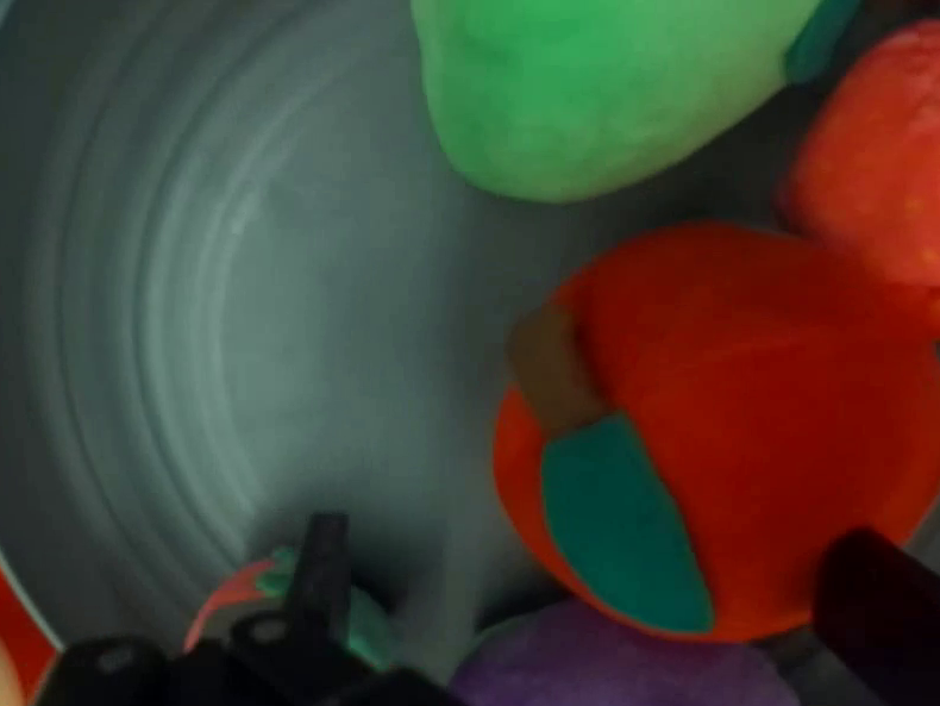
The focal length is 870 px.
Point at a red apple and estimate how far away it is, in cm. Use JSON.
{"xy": [778, 380], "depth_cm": 13.5}
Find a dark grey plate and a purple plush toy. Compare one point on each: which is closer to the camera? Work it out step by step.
Dark grey plate: at (313, 335), depth ≈ 21.0 cm
Purple plush toy: at (635, 691), depth ≈ 18.2 cm
Compare the depths: 18.2 < 21.0
Answer: purple plush toy
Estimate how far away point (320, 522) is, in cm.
15.3
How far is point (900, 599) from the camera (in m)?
0.134
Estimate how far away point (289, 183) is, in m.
0.197
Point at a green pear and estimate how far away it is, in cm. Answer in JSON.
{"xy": [587, 82], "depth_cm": 13.3}
